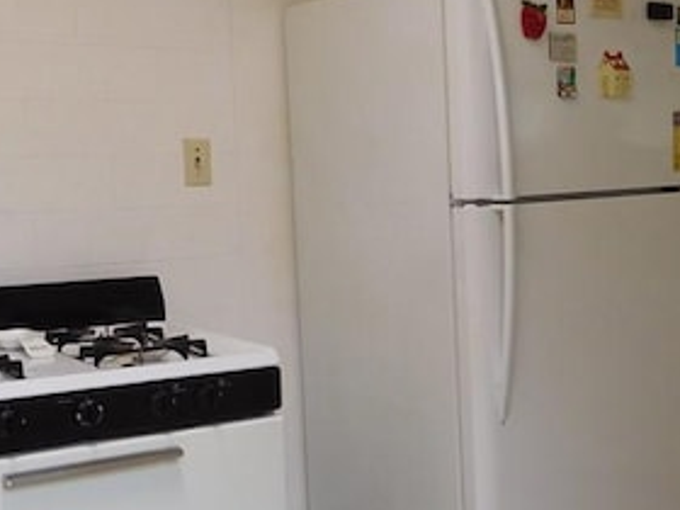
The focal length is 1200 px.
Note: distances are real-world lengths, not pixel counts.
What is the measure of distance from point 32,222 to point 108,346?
49 centimetres

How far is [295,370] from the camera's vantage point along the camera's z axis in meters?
2.97

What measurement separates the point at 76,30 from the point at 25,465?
107 centimetres

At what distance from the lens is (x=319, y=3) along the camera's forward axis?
2760mm

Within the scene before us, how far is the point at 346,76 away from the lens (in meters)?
2.67

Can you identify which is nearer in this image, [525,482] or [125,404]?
[125,404]

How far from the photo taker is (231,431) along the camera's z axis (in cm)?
217

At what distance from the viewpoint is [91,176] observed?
106 inches

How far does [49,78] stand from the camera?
265cm

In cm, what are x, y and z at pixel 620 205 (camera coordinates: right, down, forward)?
(60, -11, 253)

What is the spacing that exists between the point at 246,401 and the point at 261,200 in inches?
32.8

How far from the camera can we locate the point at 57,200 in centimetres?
266

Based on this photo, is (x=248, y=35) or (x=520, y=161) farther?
(x=248, y=35)

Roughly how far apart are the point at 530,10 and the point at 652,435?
0.97 meters

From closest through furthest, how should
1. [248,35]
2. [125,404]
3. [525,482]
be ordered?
[125,404] < [525,482] < [248,35]

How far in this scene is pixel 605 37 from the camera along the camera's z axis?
251 centimetres

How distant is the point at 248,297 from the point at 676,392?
1028mm

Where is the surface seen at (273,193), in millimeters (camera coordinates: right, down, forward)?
(-157, -148, 2929)

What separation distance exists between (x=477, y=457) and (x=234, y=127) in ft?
3.27

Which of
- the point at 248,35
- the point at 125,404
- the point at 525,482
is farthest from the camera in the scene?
the point at 248,35

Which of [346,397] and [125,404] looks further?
[346,397]

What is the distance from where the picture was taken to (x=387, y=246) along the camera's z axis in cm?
260

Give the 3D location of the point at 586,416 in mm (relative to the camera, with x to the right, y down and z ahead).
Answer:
(525, 344, 2519)
